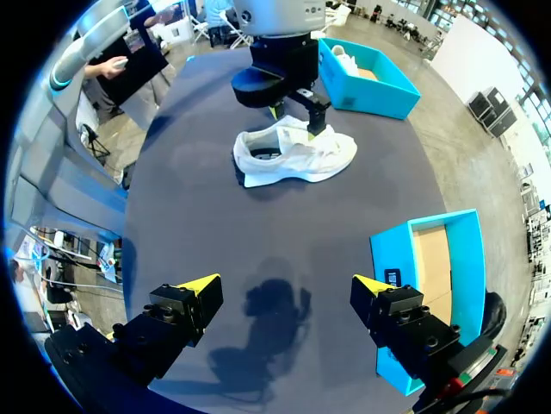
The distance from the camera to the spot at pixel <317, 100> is 20 cm.
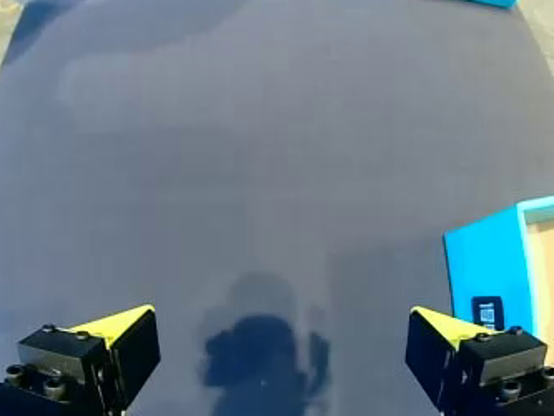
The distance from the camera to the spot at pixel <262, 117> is 41 cm.
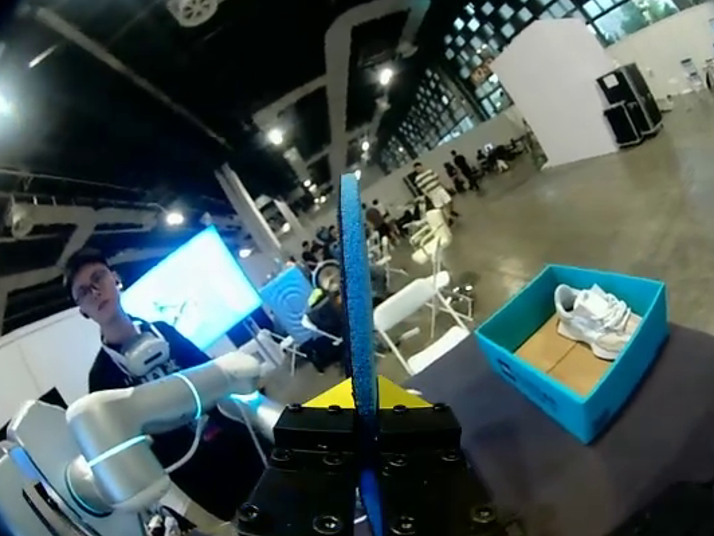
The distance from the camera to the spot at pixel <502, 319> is 63 cm.
